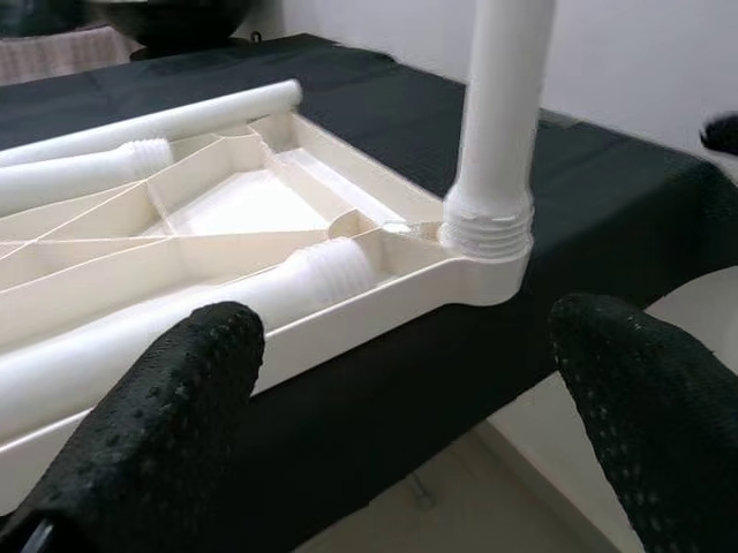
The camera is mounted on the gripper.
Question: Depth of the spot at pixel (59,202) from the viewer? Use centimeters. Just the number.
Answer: 34.8

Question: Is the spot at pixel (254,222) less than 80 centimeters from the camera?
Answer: Yes.

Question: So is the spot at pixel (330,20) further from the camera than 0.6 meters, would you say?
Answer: Yes.

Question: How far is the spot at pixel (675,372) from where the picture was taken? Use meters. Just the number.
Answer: 0.068

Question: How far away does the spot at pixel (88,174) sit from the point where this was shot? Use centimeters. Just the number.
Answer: 36.3

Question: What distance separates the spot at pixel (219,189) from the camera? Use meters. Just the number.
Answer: 0.406

